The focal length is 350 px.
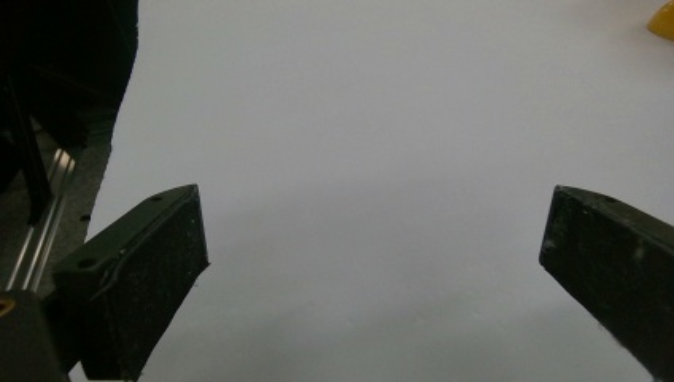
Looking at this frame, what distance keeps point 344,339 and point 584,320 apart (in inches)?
3.36

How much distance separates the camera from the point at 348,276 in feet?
0.452

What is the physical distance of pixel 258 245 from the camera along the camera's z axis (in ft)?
0.488

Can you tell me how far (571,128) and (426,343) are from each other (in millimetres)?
141

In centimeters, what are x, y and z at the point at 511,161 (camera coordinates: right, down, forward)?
(8.6, -1.5, 16.9)

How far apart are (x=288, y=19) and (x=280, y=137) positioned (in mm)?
135

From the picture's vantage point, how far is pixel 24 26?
639mm

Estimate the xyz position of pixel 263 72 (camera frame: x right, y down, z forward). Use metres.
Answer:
(-0.049, -0.078, 0.228)

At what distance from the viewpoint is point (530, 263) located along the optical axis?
0.447 ft

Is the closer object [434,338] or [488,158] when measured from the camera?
[434,338]

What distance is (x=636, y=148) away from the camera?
0.555 feet

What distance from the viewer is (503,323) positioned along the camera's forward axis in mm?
122

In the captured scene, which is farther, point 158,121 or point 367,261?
point 158,121

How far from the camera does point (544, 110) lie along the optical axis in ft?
0.628

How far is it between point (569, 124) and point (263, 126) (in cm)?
16.7

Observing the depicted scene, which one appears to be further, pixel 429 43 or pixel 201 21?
pixel 201 21

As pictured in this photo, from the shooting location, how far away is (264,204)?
162mm
